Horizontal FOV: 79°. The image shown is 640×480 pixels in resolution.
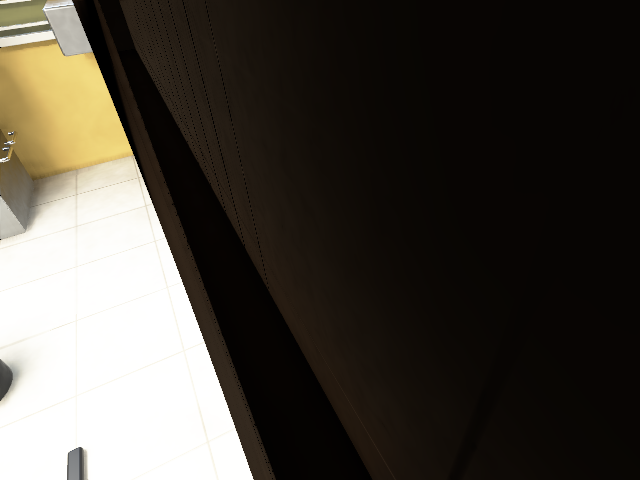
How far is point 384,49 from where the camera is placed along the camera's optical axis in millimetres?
160

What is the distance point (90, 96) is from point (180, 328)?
2184mm

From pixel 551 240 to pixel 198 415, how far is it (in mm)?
1642

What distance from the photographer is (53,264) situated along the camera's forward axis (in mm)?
2273

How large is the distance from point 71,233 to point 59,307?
687 millimetres

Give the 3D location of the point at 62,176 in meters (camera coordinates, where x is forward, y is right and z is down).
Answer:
(3.118, -2.084, -0.514)

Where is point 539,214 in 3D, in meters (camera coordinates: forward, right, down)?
(0.118, 0.067, -0.008)

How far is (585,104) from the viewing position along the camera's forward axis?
9.5 centimetres

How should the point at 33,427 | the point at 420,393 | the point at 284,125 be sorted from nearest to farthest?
the point at 420,393 → the point at 284,125 → the point at 33,427

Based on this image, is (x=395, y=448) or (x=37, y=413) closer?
(x=395, y=448)

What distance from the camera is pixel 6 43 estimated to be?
8.319ft

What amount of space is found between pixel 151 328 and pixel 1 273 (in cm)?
113.5

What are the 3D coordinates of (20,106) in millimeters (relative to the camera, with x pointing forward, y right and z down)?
(2800, -2176, -970)

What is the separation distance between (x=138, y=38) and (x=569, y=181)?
1.97m

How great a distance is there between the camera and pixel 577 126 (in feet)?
0.33

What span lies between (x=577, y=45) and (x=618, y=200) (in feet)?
0.13

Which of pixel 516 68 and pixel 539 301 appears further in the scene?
pixel 539 301

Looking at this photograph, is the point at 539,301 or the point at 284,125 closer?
the point at 539,301

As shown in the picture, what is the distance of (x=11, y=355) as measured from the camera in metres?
1.79

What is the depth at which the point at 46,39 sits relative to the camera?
261.4 centimetres

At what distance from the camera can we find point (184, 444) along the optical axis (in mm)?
1425

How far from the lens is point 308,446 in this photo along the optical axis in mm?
483

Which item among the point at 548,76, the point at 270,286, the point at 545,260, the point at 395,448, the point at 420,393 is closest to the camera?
the point at 548,76
